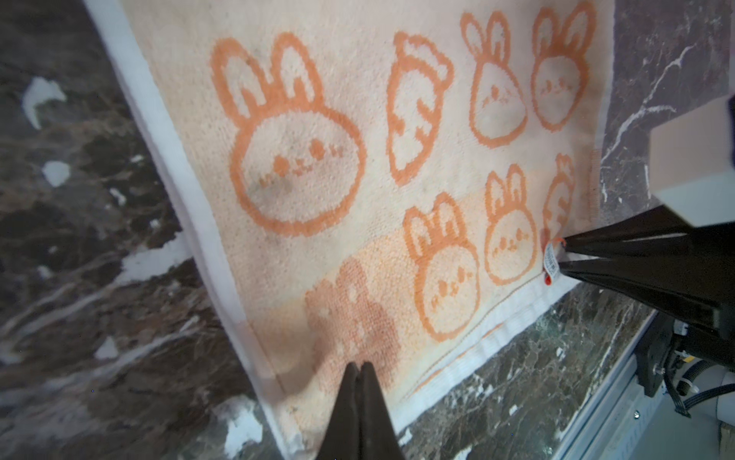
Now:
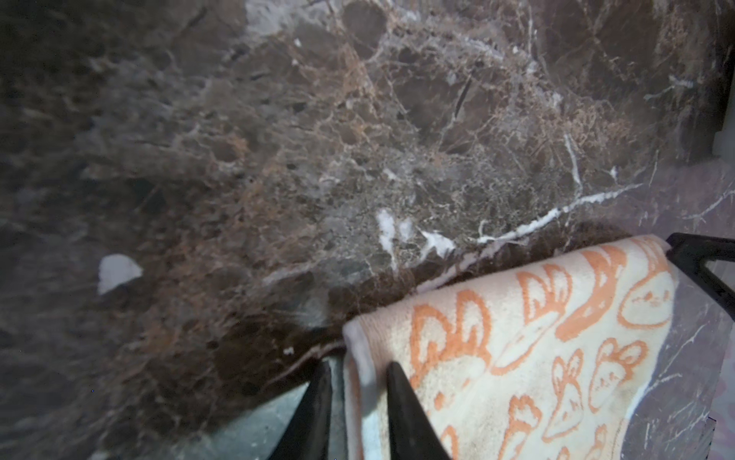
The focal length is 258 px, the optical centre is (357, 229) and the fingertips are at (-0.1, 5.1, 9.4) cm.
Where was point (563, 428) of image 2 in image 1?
[501, 122]
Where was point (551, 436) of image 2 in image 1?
[486, 134]
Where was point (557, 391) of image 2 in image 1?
[475, 57]
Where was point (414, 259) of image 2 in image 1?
out of view
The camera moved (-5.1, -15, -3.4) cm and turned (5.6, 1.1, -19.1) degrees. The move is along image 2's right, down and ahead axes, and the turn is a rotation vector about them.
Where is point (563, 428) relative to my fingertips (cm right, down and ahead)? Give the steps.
Same point in image 1: (501, 122)
Lens distortion: small
With the camera's turn undone = (501, 122) rotated by (-5.6, -1.1, 19.1) degrees = (513, 201)
Disparity in y = 201 − 428 = -227 px
Pixels from centre = 201 − 229 = -28 px
Depth = (focal length × move down − pixels from centre × move ahead) / disparity = (258 × (-15) − (-28) × (-3.4)) / (-227) = (-3870 − 95.2) / (-227) = -3965.2 / (-227) = 17.5 cm
Right of the camera ≈ 14.1 cm
Down from the camera ≈ 12.6 cm
Offset = (right, down, depth) − fingertips = (14.1, 12.6, 17.5) − (-0.1, 5.1, 9.4) = (14.2, 7.5, 8.1) cm
Between the fingers? no
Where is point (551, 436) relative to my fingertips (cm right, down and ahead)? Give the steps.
Same point in image 1: (486, 134)
Lens distortion: small
With the camera's turn undone = (486, 134) rotated by (-5.6, -1.1, 19.1) degrees = (496, 207)
Disparity in y = 207 − 436 = -229 px
Pixels from centre = 207 − 229 = -22 px
Depth = (focal length × move down − pixels from centre × move ahead) / disparity = (258 × (-15) − (-22) × (-3.4)) / (-229) = (-3870 − 74.8) / (-229) = -3944.8 / (-229) = 17.2 cm
Right of the camera ≈ 13.0 cm
Down from the camera ≈ 12.9 cm
Offset = (right, down, depth) − fingertips = (13.0, 12.9, 17.2) − (-0.1, 5.1, 9.4) = (13.1, 7.8, 7.8) cm
Between the fingers? no
